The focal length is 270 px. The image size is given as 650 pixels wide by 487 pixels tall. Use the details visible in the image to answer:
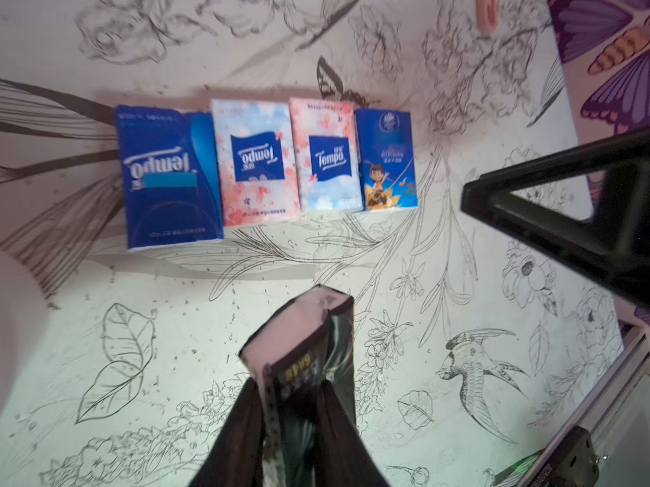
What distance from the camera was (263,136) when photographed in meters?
0.157

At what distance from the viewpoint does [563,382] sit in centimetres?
37.4

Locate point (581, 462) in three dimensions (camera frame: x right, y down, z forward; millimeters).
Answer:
(300, 242, 373)

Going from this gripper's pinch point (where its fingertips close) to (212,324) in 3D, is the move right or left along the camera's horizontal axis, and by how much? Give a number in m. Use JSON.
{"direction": "left", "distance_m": 0.061}

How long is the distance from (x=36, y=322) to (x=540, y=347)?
46.1 centimetres

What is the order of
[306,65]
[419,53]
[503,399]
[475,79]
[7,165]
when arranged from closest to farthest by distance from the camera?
[7,165] < [306,65] < [419,53] < [475,79] < [503,399]

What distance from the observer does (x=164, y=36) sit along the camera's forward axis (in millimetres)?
154

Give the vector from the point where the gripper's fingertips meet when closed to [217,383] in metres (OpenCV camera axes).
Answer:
(-0.059, 0.037, 0.078)

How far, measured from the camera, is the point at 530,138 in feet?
1.099

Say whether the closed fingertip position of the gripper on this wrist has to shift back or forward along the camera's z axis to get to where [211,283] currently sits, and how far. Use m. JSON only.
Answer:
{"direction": "forward", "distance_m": 0.074}

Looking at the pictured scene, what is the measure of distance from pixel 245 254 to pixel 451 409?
24.5cm

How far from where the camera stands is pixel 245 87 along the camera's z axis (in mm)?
179

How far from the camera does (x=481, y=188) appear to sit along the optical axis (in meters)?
0.148

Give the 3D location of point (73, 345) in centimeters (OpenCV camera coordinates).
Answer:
(-13.9, 5.3, 13.5)

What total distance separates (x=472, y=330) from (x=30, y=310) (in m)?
0.346

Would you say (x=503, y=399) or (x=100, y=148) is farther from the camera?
(x=503, y=399)

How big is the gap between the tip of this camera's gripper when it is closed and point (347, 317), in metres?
0.033

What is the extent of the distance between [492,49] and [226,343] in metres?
0.364

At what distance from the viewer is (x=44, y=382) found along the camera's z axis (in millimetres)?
129

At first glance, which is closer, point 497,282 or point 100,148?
point 100,148

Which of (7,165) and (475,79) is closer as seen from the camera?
(7,165)

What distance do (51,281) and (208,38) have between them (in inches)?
6.48

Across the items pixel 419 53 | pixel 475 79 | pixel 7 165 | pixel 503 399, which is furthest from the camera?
pixel 503 399

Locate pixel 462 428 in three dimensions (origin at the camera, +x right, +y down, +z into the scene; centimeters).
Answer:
(13.0, 16.9, 28.9)

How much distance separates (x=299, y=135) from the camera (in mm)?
169

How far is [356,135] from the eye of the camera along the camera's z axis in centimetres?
19.1

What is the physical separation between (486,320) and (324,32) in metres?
0.293
